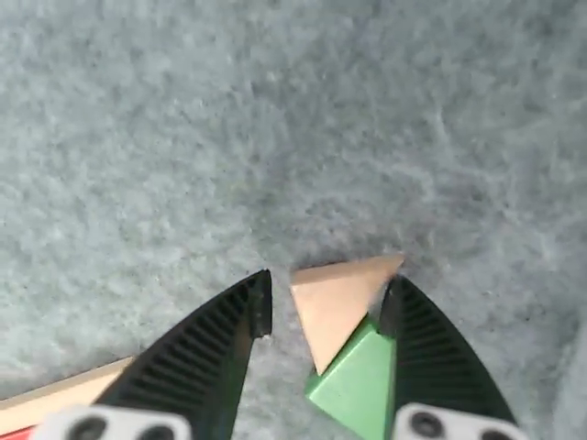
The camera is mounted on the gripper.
lens-to-pale wooden triangle @ x=341, y=291 distance:
0.127 m
lens-to-pixel x=364, y=40 distance:
0.116 m
lens-to-pixel x=31, y=404 distance:
0.153 m
lens-to-pixel x=97, y=344 distance:
0.156 m
